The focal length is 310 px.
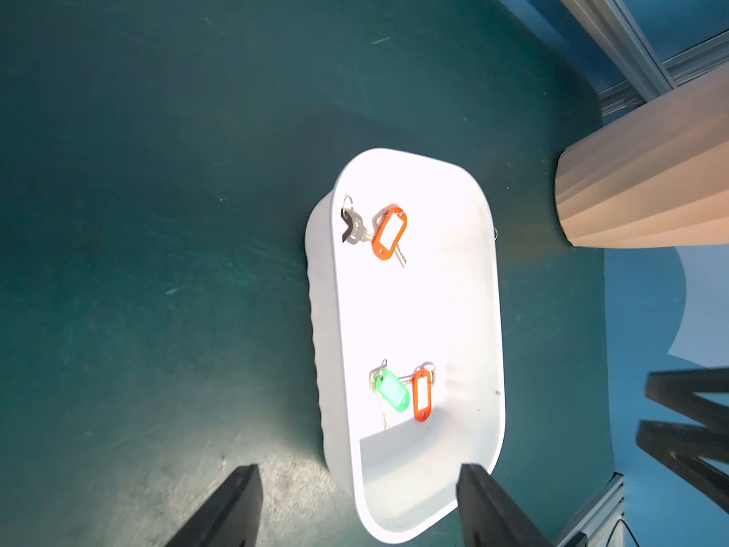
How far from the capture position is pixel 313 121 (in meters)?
0.241

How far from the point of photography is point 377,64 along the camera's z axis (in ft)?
0.918

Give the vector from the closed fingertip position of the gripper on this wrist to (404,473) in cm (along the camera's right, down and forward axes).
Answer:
(3.5, 10.8, 16.5)

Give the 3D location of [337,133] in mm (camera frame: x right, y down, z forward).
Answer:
(-22, -106, 254)

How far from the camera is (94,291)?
0.162 m

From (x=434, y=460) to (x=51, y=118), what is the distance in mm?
340

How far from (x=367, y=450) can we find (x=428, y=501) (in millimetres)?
58

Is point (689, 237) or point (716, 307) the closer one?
point (689, 237)

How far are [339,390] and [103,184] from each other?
172 millimetres

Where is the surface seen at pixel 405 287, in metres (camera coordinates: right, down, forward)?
(0.038, 0.013, 0.284)

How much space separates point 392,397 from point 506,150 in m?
0.321

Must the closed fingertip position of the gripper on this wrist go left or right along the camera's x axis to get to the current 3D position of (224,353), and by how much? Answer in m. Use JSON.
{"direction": "left", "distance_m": 0.091}

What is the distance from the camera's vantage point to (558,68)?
1.585ft

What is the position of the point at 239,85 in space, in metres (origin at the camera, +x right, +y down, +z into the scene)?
(-0.085, -0.118, 0.211)

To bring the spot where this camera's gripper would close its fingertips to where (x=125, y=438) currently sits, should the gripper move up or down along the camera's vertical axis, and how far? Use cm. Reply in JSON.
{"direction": "down", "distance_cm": 3.2}

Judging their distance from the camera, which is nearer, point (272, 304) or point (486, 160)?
point (272, 304)

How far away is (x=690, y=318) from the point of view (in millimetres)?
511

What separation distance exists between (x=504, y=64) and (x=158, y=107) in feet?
1.309

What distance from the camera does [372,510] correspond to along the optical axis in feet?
0.679

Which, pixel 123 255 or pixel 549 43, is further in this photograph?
pixel 549 43

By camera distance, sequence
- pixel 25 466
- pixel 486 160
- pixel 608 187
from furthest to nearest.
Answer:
pixel 608 187 > pixel 486 160 > pixel 25 466

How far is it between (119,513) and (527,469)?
1.474 feet

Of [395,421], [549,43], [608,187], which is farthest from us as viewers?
[549,43]

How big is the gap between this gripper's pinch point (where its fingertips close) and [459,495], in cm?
3.0

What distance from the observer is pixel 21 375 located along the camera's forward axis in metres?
0.144

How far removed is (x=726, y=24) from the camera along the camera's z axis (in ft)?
1.516

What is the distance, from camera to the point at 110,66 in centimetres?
17.1
